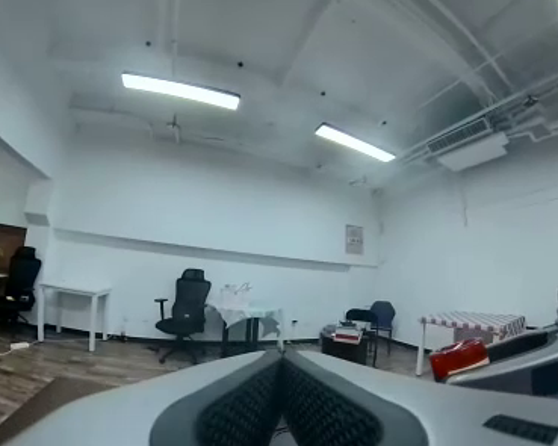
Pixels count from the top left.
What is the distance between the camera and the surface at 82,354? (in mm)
Approximately 2085 millimetres.

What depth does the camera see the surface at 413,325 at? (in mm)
Approximately 3716 millimetres.

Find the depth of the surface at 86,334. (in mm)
Approximately 2661 millimetres.

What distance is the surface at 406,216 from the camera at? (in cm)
Approximately 439.1 centimetres.

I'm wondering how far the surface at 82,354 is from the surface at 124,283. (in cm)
Approximately 121.0 centimetres.

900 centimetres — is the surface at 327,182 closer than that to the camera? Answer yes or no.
Yes.

